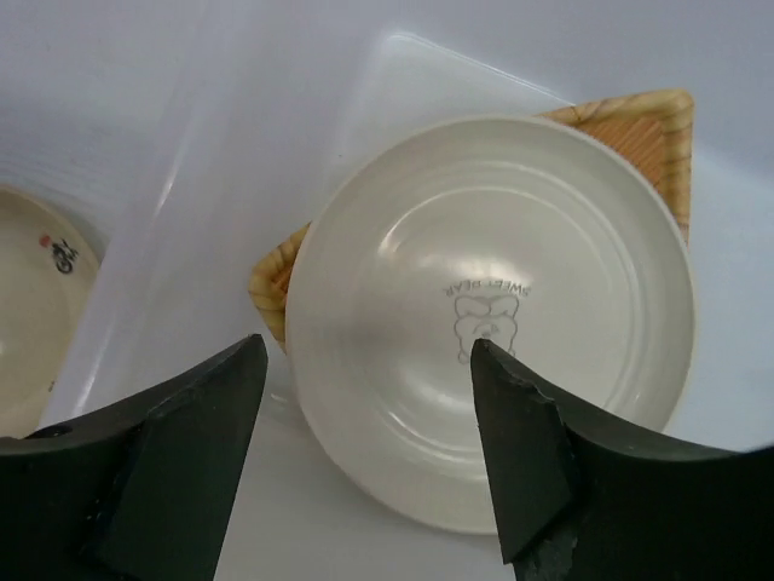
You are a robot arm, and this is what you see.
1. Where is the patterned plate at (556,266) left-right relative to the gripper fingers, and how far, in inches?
Right 3.4 inches
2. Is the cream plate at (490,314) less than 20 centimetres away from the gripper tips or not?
Yes
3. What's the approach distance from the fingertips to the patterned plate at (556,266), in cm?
7.2 centimetres
